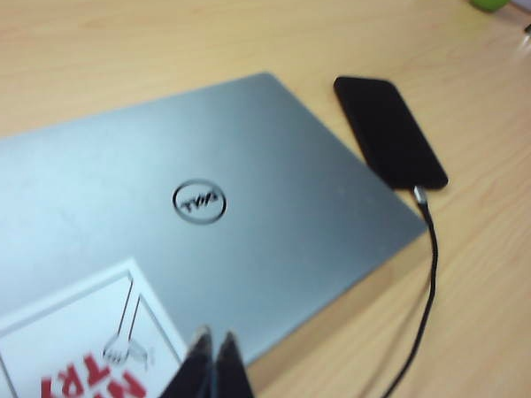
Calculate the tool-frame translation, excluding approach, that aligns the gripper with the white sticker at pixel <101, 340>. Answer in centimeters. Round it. It's 8 cm to the left and 10 cm down in the gripper's frame.
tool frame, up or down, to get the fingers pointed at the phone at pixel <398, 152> For pointing at the phone at pixel <398, 152>, the required vertical shift in the gripper's own frame is down.
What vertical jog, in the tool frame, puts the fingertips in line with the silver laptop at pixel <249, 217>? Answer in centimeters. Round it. It's 9 cm down.
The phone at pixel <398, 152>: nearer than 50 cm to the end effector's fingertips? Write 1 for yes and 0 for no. 1
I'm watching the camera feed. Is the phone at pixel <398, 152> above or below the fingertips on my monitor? The phone at pixel <398, 152> appears above the fingertips in the photo.
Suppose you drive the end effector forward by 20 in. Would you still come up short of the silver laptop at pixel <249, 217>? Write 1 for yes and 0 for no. 0
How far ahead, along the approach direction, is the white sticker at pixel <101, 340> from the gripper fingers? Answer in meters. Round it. 0.09 m ahead.
